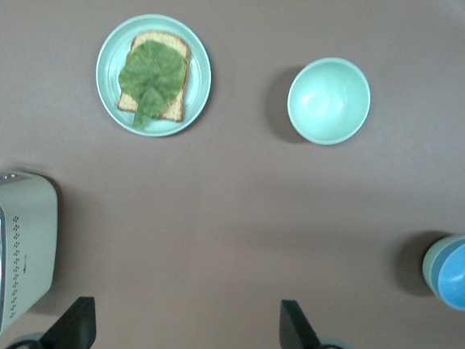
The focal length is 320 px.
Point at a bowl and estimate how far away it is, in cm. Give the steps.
Pixel: (329, 93)
Edges: (329, 58), (329, 144)
Apparent size = 144 - 58 = 86 px
Physical size ≈ 13.8 cm
Depth = focal length · physical size / apparent size = 320 · 13.8 / 86 = 51.3 cm
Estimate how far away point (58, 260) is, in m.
0.630
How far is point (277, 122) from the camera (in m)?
0.574
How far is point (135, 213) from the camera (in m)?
0.610
